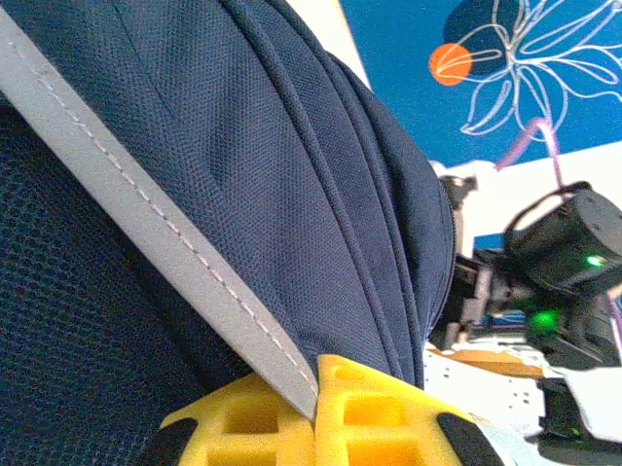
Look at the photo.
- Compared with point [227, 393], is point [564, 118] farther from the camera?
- Yes
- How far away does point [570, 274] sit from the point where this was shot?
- Roughly 11 inches from the viewpoint.
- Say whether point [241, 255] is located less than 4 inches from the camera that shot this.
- Yes
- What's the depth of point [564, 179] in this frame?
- It's about 24 inches away.
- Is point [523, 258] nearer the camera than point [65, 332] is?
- No
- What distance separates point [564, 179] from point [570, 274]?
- The distance is about 16 inches.
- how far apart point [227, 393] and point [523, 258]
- Estimated: 11 inches.
